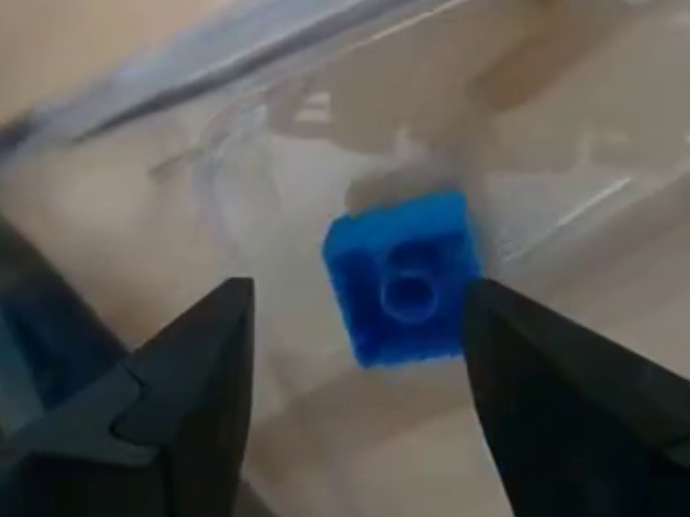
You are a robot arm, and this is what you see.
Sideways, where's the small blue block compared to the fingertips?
Right: 14 millimeters.
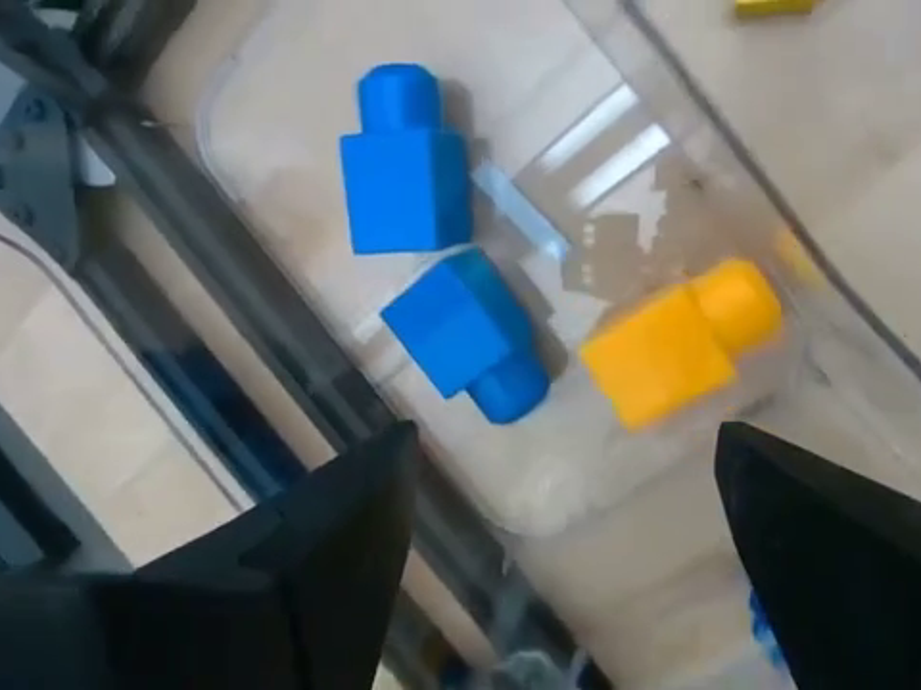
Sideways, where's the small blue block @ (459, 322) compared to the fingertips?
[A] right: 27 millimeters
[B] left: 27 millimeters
B
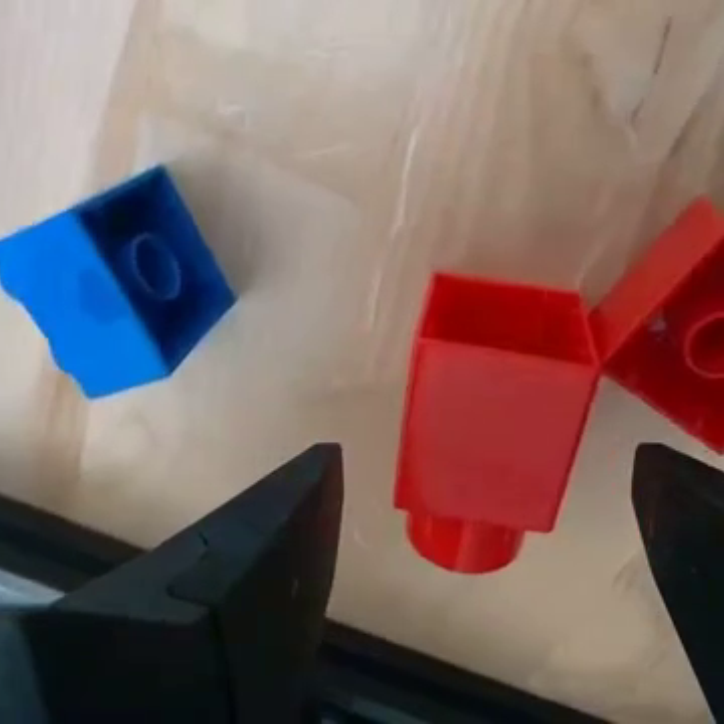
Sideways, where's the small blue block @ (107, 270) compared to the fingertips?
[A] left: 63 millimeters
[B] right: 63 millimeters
A
